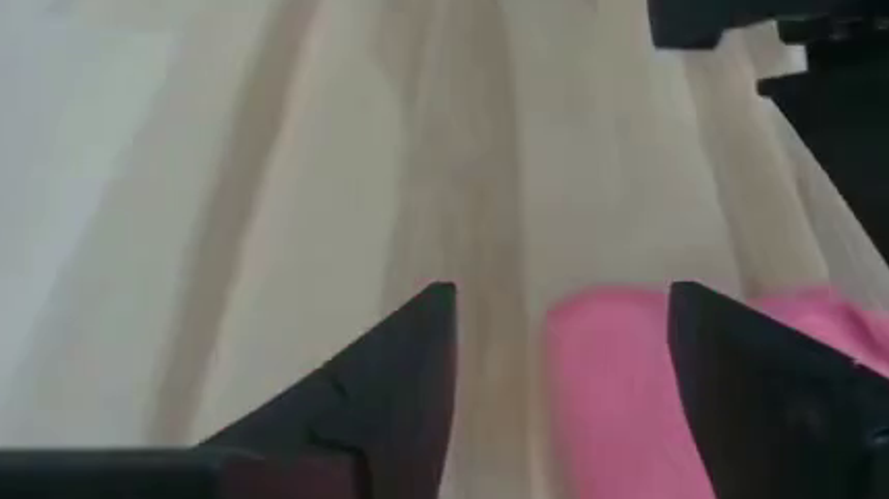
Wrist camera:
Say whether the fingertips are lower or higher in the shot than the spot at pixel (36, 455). Higher.
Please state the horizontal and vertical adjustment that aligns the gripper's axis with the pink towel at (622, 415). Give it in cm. 2.7 centimeters to the right; 8.2 centimeters down.
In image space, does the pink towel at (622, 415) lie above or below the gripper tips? Below.
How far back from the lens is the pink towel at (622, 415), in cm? 20.7 centimeters.
